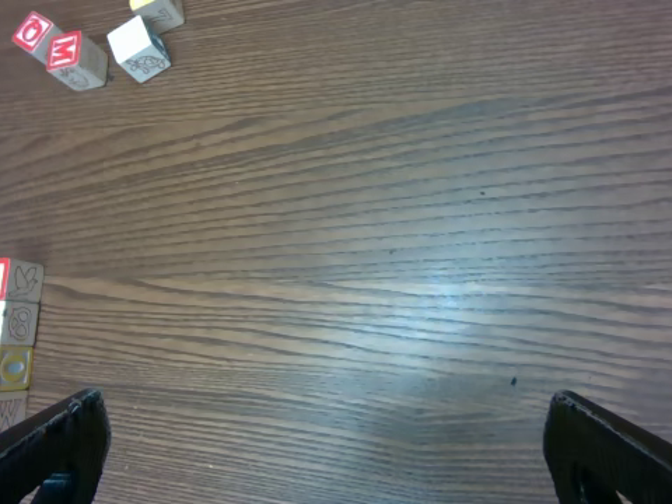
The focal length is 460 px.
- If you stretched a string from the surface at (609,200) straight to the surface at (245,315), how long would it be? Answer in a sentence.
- They're about 228 mm apart.
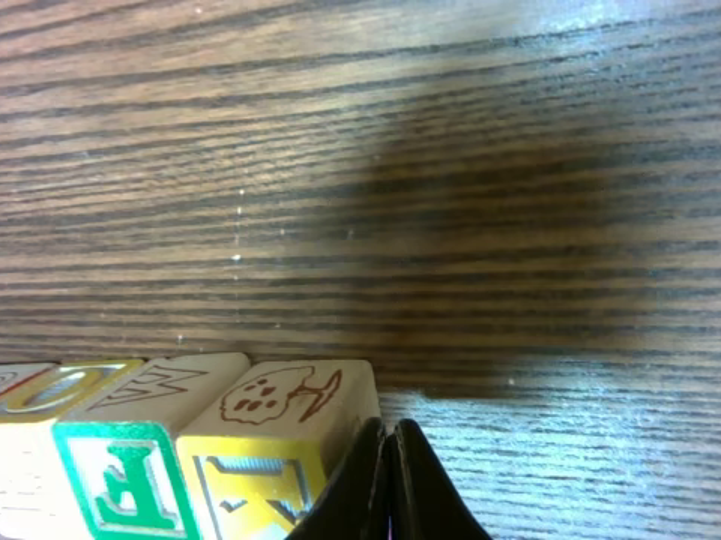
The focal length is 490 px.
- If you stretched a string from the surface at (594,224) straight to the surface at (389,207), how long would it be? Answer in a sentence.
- They're about 39 mm apart.
